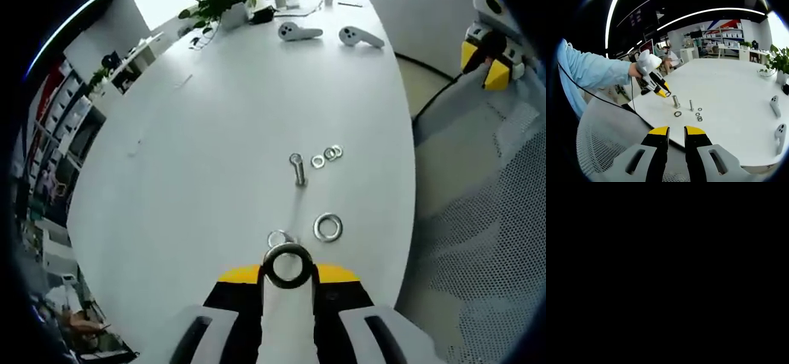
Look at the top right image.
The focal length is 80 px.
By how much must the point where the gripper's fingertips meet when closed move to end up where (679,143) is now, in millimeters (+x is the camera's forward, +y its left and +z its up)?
(110, -13, -125)

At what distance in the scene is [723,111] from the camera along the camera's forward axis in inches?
11.42

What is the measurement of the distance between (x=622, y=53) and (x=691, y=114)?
6.275 meters

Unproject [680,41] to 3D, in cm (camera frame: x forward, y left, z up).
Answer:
(491.8, -54.9, 356.0)

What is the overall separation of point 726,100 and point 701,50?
4.832m

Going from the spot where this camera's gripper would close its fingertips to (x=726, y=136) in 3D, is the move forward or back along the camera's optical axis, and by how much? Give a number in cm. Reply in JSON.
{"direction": "forward", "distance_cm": 6.9}

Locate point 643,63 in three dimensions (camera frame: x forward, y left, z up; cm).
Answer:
(23.4, 9.4, 8.9)

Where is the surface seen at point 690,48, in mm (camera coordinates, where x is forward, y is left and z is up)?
(3894, -966, 2371)

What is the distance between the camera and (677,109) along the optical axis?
390 millimetres

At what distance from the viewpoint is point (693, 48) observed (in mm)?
3919

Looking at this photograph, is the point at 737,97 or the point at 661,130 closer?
the point at 661,130

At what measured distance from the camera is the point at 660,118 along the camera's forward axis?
36.6 centimetres

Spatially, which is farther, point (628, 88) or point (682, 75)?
point (628, 88)

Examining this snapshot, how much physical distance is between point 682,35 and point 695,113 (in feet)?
19.845

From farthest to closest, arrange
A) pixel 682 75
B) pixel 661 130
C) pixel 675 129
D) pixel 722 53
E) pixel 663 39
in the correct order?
1. pixel 663 39
2. pixel 722 53
3. pixel 682 75
4. pixel 675 129
5. pixel 661 130

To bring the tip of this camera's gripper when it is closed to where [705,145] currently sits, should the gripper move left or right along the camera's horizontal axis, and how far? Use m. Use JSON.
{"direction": "right", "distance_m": 0.020}

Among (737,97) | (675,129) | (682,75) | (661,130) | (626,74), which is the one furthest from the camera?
(682,75)

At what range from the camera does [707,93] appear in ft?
1.389

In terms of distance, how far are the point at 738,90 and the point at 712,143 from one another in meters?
0.349

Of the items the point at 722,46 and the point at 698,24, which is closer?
the point at 722,46

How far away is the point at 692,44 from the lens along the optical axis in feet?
14.214

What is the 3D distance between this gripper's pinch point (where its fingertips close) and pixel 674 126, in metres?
0.200

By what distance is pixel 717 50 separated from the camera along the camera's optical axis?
4.239 metres

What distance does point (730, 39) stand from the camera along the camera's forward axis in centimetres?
352.6

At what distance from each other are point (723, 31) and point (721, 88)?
6110mm

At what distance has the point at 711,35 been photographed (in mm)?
4299

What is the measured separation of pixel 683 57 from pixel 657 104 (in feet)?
12.403
